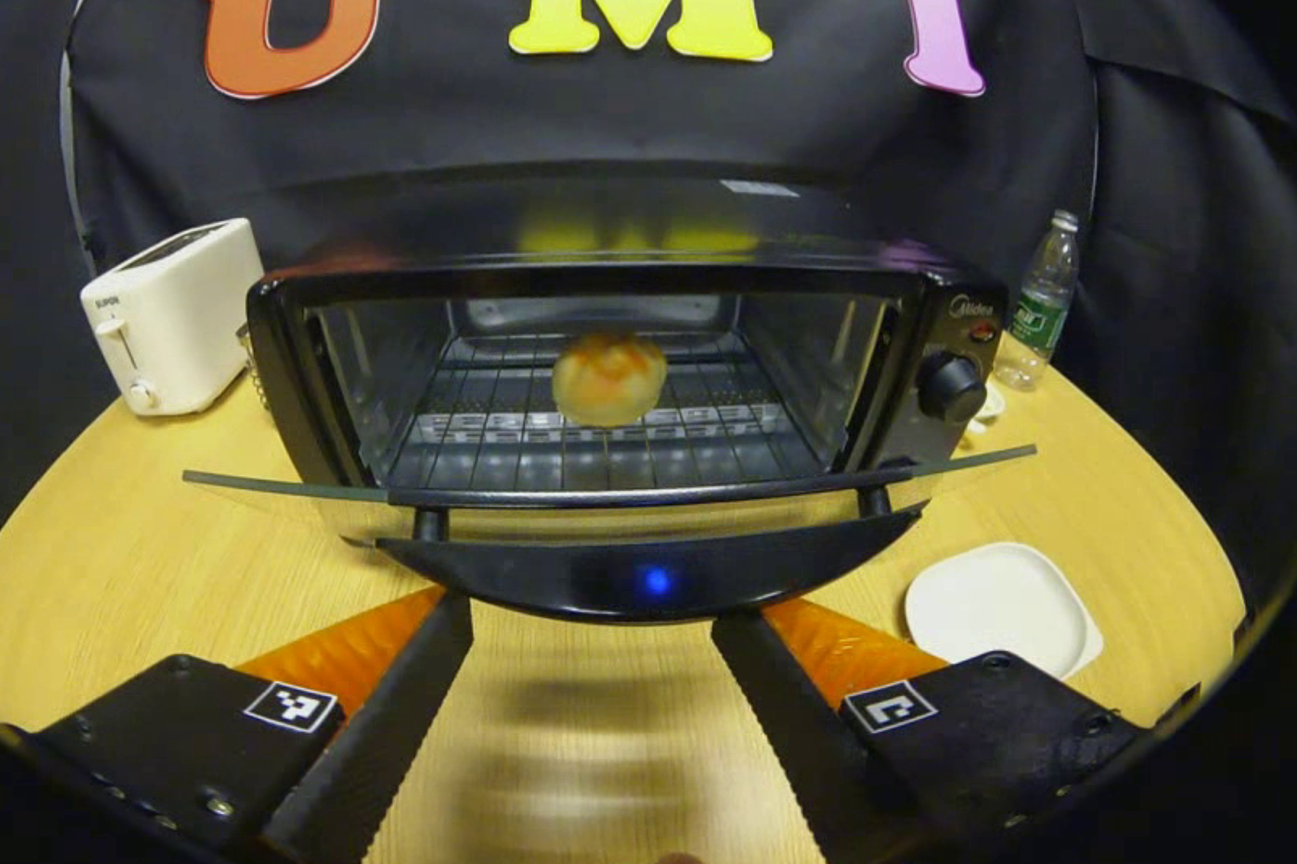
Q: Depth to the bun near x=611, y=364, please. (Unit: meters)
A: ~0.269 m
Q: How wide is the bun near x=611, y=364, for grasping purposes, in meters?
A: ~0.061 m
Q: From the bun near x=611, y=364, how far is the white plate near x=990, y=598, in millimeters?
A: ~276 mm
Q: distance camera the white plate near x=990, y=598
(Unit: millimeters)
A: ~207 mm
